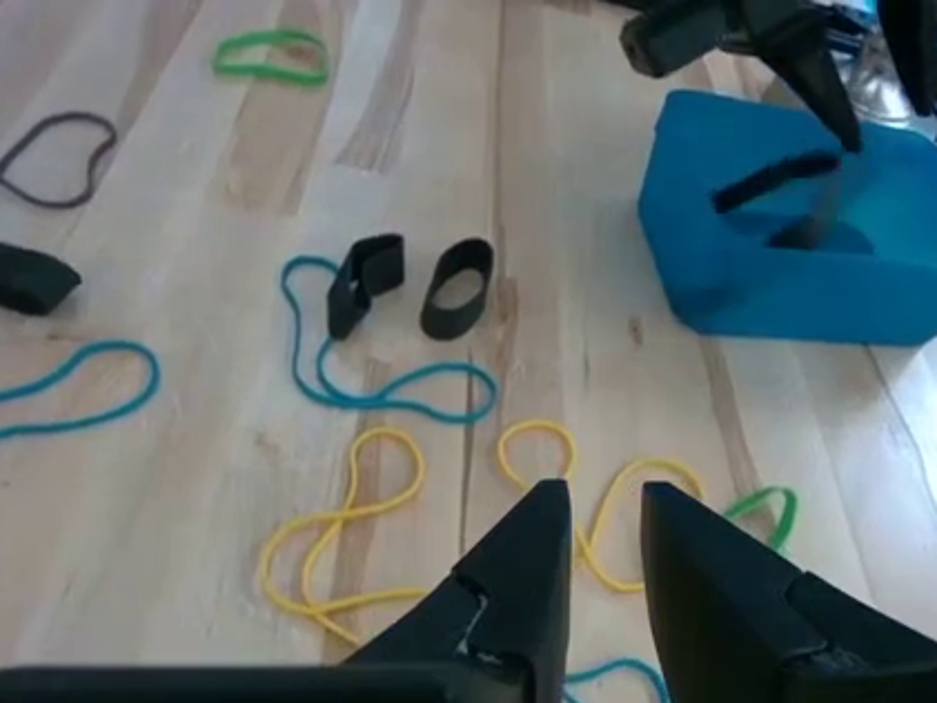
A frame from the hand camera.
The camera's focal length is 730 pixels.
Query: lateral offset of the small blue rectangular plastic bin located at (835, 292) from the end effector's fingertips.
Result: Maybe 129 mm to the right.
